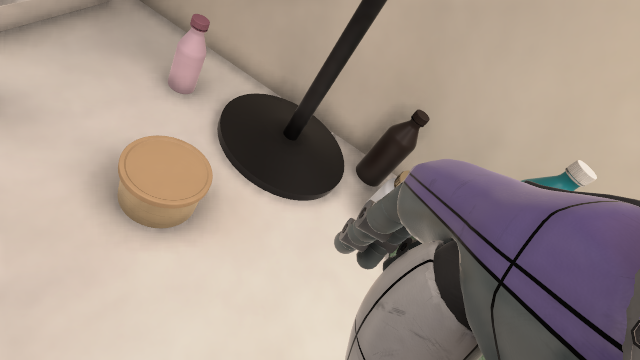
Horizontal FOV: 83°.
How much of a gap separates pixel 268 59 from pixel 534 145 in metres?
0.52

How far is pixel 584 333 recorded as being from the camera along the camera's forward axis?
2.00 inches

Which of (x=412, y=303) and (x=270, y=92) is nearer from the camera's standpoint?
(x=412, y=303)

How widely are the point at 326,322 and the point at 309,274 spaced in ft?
0.22

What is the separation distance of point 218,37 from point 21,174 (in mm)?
432

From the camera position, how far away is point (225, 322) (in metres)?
0.41

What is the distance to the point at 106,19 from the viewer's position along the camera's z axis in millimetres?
631

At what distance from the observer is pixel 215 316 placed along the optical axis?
41.1 centimetres

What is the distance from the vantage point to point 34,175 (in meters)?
0.41

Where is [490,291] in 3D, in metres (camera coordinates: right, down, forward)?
(0.031, 0.020, 0.066)

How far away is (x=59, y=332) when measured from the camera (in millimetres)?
334

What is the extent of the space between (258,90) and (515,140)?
0.49 metres

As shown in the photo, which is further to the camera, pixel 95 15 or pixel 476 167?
pixel 95 15

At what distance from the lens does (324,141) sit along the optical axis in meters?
0.69

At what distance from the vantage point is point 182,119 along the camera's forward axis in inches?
22.58

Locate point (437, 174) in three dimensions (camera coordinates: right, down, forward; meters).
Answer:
(0.037, -0.002, 0.114)

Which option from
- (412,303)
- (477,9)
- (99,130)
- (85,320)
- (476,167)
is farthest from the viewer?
(477,9)

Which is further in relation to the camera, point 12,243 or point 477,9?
point 477,9

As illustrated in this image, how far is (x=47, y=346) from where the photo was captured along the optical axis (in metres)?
0.32

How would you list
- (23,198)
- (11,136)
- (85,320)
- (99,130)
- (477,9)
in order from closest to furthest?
(85,320) → (23,198) → (11,136) → (99,130) → (477,9)

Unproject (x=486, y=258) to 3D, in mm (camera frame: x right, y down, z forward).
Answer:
(33, 15, 71)

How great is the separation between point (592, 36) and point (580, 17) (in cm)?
3.5

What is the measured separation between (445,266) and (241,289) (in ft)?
1.31
